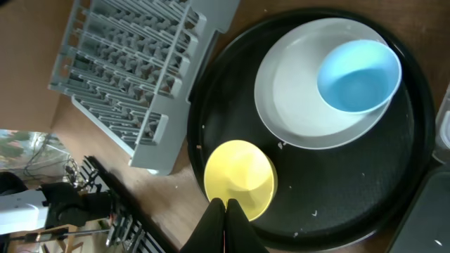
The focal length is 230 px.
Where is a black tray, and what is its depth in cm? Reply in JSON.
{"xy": [352, 181], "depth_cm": 29.9}
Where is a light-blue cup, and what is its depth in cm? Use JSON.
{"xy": [360, 71], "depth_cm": 28.5}
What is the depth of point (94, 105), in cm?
64.1
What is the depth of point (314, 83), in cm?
34.2
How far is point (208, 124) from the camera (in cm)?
44.8
